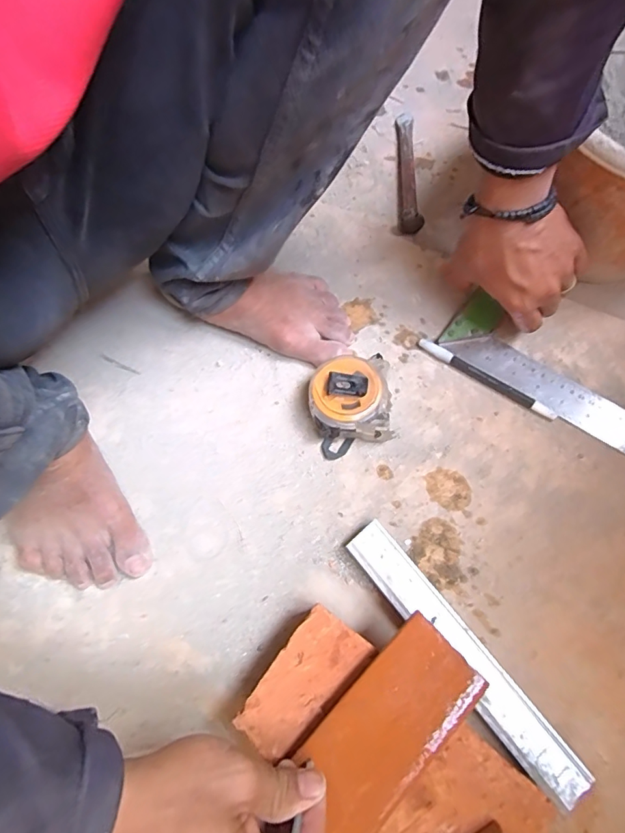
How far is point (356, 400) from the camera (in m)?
0.410
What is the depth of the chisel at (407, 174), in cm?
56.3
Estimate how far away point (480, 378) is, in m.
0.449
